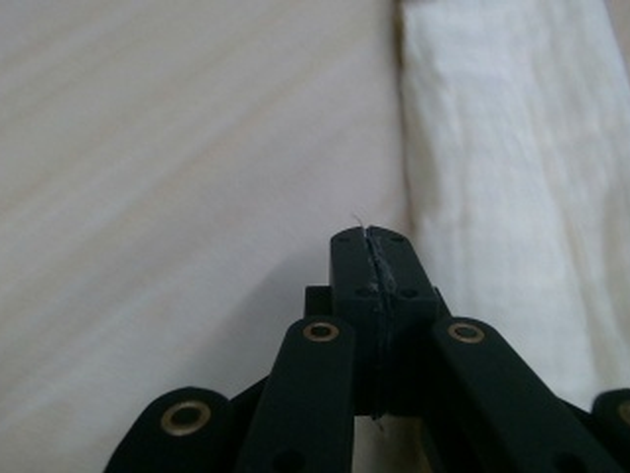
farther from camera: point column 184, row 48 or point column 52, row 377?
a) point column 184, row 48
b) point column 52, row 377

a)

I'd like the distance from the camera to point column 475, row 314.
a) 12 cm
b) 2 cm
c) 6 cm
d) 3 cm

a)

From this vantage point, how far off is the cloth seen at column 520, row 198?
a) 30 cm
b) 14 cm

b)

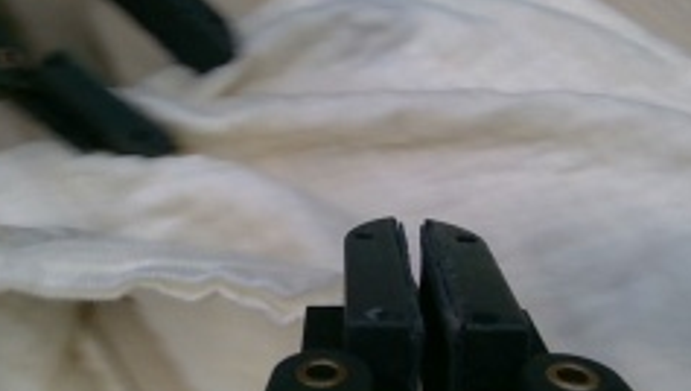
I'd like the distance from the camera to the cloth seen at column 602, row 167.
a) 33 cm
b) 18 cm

b)

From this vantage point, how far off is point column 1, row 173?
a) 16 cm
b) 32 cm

a)

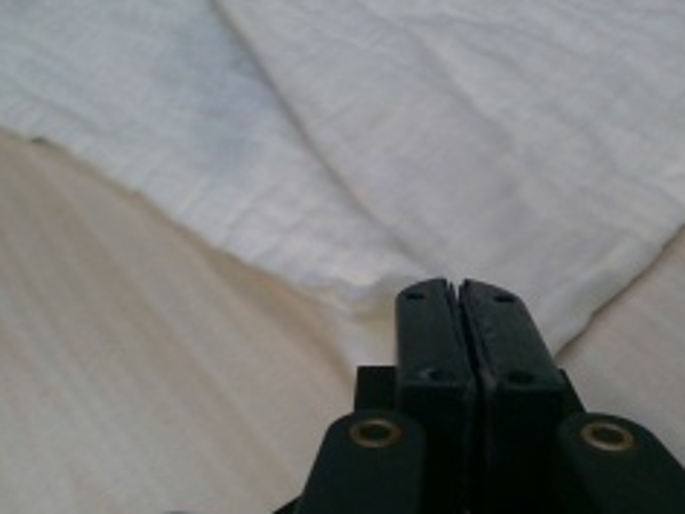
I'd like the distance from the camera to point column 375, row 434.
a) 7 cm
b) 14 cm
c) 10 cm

a)

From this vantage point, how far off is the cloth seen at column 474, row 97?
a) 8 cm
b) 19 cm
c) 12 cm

b)

